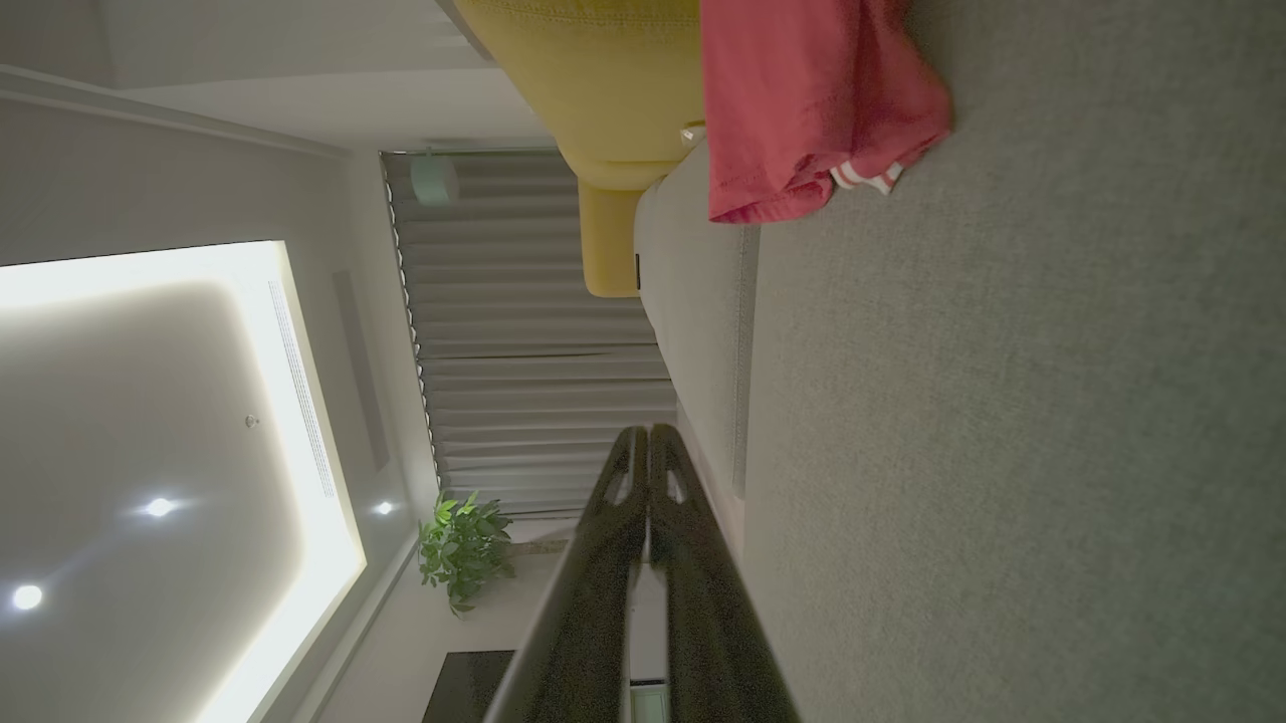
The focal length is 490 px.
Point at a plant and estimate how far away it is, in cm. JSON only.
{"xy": [462, 535], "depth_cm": 352.2}
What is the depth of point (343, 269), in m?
3.428
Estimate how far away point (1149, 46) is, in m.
0.098
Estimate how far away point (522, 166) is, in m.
3.516
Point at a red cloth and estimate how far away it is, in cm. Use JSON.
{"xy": [828, 96], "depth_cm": 16.4}
